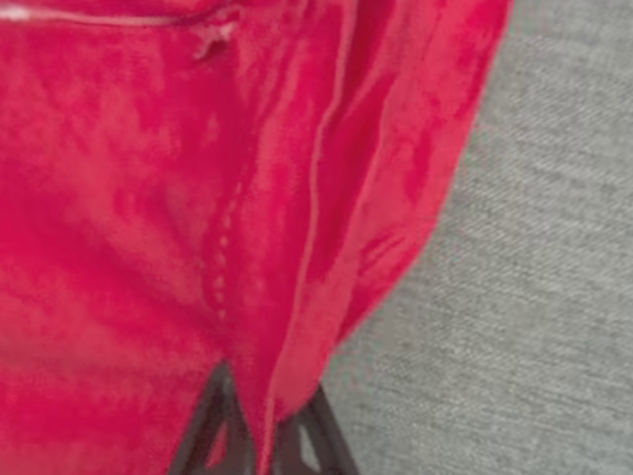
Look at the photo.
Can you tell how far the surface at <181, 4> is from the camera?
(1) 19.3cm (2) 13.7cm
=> (2) 13.7cm
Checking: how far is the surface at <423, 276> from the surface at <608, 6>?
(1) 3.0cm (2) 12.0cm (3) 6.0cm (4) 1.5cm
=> (3) 6.0cm
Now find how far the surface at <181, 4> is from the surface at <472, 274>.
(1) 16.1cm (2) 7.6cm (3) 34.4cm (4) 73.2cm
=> (2) 7.6cm
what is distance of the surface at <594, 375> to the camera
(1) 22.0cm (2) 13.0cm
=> (2) 13.0cm
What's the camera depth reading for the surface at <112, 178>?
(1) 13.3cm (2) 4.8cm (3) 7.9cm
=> (1) 13.3cm
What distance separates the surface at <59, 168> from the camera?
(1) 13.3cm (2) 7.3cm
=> (1) 13.3cm
